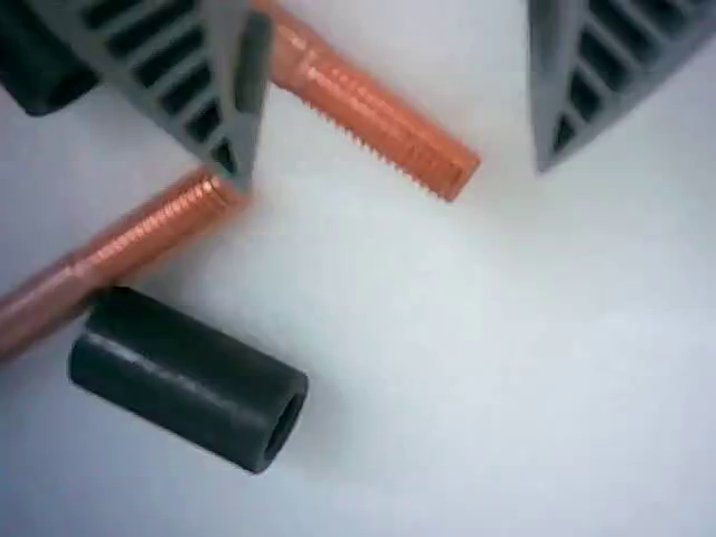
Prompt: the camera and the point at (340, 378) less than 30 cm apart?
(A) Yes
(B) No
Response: (A) Yes

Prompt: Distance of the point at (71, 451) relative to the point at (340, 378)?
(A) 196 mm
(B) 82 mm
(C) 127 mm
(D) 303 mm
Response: (B) 82 mm

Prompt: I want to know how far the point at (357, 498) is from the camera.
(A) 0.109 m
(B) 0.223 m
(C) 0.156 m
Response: (C) 0.156 m

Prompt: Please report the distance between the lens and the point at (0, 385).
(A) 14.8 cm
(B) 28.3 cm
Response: (A) 14.8 cm

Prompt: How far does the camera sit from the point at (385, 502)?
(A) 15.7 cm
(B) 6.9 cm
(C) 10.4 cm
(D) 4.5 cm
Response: (A) 15.7 cm

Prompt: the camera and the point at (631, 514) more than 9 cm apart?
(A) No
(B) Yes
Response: (B) Yes

